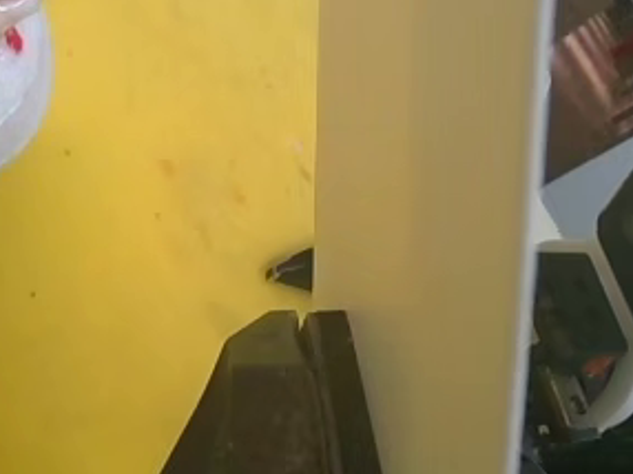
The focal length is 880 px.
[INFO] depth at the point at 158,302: 199 millimeters
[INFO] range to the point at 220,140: 261 millimeters
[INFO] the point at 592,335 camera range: 267 millimeters
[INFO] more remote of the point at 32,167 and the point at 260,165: the point at 260,165
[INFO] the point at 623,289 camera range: 251 millimeters
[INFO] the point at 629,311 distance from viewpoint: 250 millimeters
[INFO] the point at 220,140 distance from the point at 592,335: 127 millimeters
